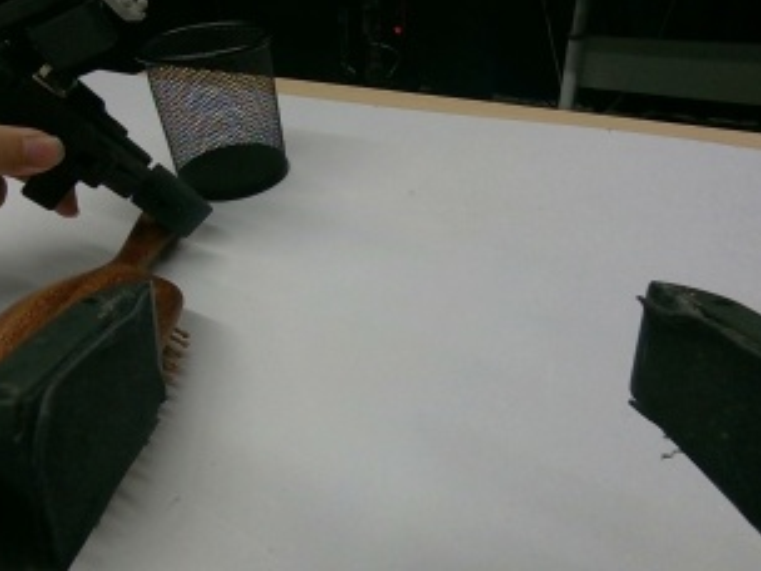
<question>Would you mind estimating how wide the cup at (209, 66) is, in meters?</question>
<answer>About 0.07 meters</answer>
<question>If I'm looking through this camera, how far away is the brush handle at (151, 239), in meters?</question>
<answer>About 0.31 meters</answer>
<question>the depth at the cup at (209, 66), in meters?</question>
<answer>About 0.32 meters</answer>
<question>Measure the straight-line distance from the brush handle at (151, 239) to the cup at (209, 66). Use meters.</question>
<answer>About 0.11 meters</answer>
